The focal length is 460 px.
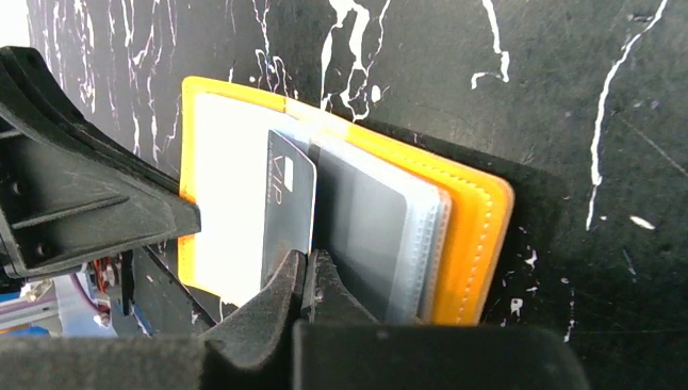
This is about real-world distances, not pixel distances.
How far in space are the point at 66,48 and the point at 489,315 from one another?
0.457 meters

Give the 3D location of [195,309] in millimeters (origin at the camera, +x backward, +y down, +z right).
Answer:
(-284, 72, -93)

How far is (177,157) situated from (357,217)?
0.539ft

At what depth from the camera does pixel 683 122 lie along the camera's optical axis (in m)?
0.087

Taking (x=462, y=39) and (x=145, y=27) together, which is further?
(x=145, y=27)

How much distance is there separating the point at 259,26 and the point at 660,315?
0.163 metres

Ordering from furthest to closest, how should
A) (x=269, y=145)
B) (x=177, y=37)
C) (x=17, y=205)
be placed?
(x=177, y=37) → (x=17, y=205) → (x=269, y=145)

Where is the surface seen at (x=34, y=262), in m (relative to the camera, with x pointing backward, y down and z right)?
(-0.201, 0.030, -0.139)

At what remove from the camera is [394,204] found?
122 mm

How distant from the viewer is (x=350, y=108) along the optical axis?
0.501 feet

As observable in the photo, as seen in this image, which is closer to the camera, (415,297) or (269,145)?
(415,297)

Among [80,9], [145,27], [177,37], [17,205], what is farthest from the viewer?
[80,9]

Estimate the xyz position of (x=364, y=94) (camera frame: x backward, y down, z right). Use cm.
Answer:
(-14.7, -3.2, 0.6)

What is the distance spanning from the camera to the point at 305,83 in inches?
6.63

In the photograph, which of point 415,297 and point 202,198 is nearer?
point 415,297

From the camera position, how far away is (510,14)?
0.357ft

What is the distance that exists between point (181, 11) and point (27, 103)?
8.6 centimetres

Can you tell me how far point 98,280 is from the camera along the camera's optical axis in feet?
1.407

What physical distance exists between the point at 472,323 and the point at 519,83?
0.060m

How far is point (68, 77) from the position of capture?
43.1 cm

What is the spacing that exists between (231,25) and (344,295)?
0.146 metres

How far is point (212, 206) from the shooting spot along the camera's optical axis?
0.663 feet

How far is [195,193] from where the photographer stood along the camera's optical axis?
0.207m
